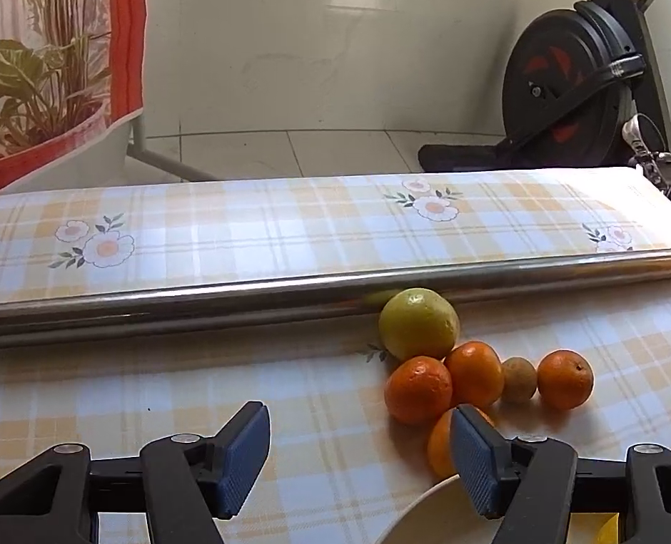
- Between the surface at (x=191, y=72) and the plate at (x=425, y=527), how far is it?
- Roughly 125.9 centimeters.
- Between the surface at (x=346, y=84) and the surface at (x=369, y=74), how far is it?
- Roughly 6.9 centimeters.
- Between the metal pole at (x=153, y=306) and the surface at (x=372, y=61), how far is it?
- Roughly 124.0 centimeters.
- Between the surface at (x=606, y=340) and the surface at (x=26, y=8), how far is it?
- Roughly 92.8 centimeters.
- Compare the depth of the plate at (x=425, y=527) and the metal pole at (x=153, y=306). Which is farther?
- The metal pole is further.
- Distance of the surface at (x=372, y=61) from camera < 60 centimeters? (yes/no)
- No
